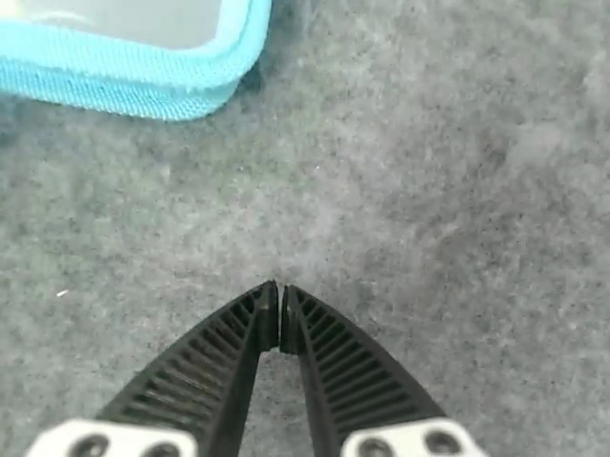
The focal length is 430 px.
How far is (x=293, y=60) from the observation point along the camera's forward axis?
14.4cm

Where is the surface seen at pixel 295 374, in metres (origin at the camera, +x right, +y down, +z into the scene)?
(-0.006, 0.046, 0.135)

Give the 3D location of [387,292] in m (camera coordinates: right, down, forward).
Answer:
(0.024, 0.021, 0.141)

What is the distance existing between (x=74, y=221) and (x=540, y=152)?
156 mm

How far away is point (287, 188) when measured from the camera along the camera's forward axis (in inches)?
5.52

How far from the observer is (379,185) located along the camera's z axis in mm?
144

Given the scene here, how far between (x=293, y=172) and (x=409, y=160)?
0.04 m

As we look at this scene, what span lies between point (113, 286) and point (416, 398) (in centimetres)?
9.5

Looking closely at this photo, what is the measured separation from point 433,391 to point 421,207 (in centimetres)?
6.1

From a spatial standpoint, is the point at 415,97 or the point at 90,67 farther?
the point at 415,97

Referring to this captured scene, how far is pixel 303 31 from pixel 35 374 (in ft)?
0.45

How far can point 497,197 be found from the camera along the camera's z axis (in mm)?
148

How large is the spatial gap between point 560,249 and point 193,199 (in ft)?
0.41

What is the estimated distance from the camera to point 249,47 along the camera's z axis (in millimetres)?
125

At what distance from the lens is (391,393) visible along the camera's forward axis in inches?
3.48

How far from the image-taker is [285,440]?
0.437ft

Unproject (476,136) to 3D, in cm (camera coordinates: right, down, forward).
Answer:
(5.6, -3.2, 14.9)

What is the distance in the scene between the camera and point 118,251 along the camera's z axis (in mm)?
132

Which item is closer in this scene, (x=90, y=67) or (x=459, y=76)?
(x=90, y=67)

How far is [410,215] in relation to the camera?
144 mm

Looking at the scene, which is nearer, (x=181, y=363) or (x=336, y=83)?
(x=181, y=363)

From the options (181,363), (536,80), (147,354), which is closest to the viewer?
(181,363)

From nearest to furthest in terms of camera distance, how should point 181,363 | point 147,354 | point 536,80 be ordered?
point 181,363 < point 147,354 < point 536,80
